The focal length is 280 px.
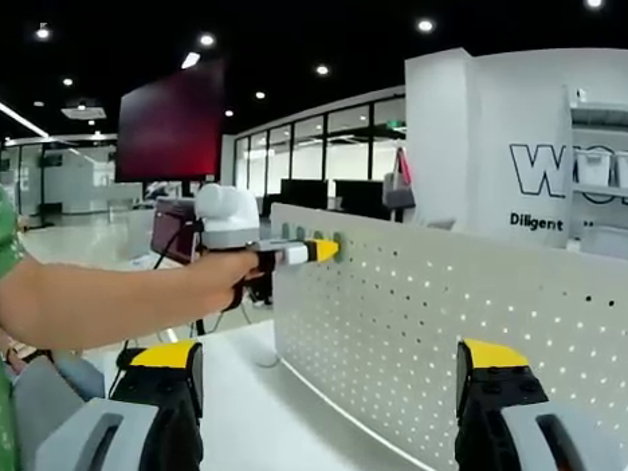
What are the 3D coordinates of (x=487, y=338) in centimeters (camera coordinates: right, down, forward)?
(17.9, 11.2, 24.3)

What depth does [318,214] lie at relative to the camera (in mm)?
454

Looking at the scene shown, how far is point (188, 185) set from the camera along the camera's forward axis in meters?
0.92

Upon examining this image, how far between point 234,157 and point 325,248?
249.36 inches

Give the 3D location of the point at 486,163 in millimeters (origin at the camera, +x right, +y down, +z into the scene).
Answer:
(1626, -664, 2260)

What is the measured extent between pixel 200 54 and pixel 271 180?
3147 mm

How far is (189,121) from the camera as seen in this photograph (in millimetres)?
696

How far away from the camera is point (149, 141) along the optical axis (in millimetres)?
787

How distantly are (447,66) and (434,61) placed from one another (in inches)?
6.95

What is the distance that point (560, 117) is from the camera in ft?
5.18

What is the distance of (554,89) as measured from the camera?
154.6 cm

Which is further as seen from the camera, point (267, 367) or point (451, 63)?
point (451, 63)

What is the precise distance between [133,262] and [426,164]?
2.52 meters

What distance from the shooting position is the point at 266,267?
34.0cm

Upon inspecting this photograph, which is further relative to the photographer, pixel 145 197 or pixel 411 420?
pixel 145 197

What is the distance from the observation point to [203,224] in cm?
31.4

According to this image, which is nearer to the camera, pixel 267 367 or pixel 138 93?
pixel 267 367

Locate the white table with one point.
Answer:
[298, 458]
